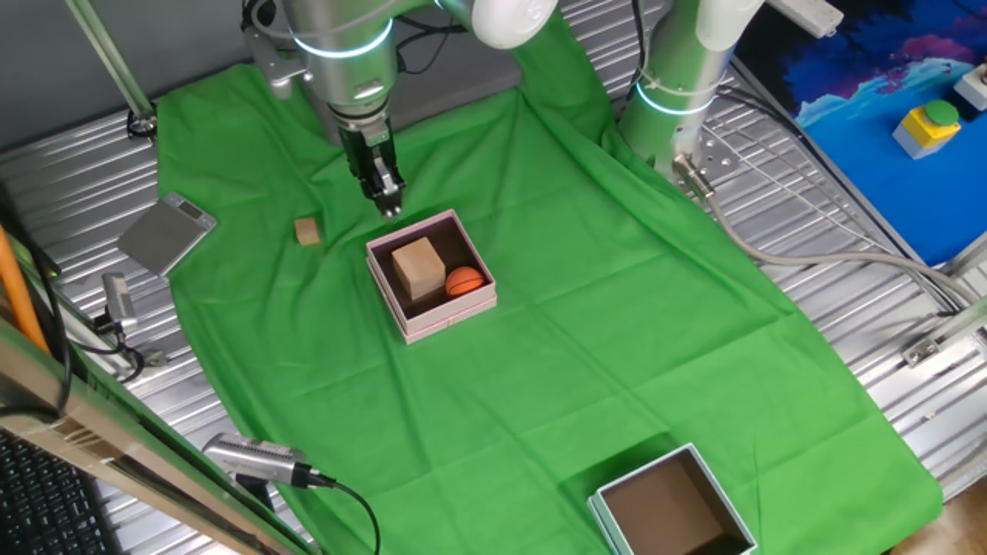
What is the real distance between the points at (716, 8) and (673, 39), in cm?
9.6
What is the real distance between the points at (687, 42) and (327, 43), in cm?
52.3
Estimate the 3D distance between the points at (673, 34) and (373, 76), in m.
0.465
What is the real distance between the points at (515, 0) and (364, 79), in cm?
18.5
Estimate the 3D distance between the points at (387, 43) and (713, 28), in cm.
45.1
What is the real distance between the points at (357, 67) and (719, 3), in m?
0.472
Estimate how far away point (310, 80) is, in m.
0.735
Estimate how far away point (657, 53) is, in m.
1.014
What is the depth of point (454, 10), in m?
0.648
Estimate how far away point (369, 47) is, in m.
0.690
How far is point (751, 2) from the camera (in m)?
0.915
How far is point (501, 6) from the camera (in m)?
0.613
